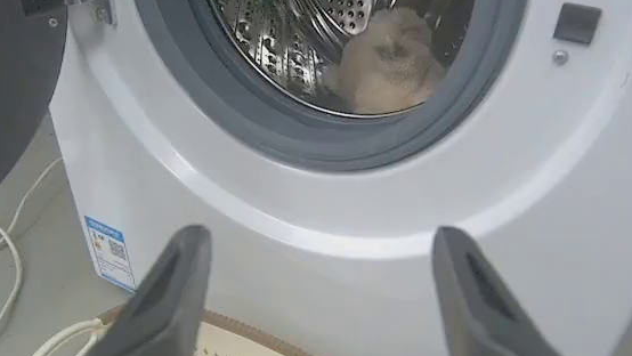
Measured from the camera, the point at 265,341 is 55.0 cm away.
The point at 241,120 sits 52.7 cm from the camera.
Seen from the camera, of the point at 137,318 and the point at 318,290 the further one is the point at 318,290.
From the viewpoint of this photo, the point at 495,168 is 41.8 cm away.
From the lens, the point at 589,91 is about 35.9 cm away.
